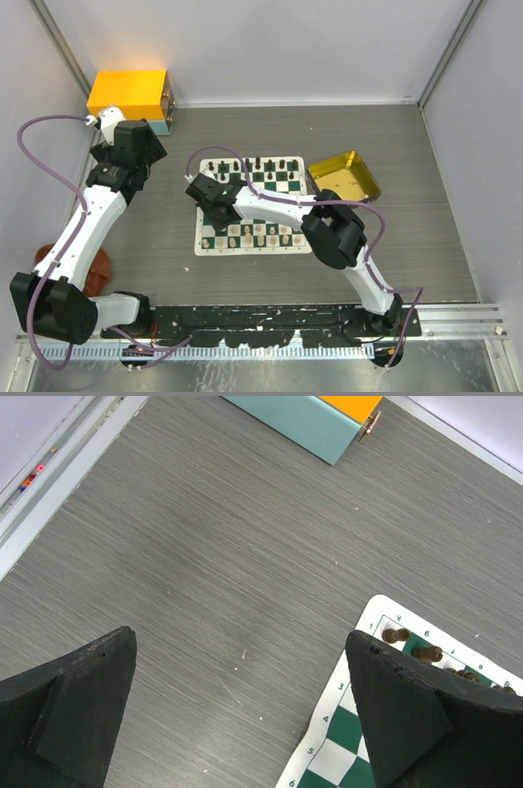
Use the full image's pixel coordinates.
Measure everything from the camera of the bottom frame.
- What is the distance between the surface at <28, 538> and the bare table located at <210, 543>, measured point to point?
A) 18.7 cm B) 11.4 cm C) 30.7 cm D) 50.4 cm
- A)
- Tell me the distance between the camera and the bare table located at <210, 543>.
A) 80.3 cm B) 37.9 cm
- B)
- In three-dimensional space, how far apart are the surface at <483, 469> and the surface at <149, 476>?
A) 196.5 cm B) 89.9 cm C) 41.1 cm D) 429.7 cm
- C)
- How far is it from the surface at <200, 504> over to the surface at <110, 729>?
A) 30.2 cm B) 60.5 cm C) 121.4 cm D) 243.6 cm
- A)
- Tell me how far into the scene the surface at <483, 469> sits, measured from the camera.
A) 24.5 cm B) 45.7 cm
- B)
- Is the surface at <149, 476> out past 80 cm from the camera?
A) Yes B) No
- B)
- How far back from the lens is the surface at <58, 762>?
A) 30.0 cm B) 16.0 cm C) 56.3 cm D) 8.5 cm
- D)
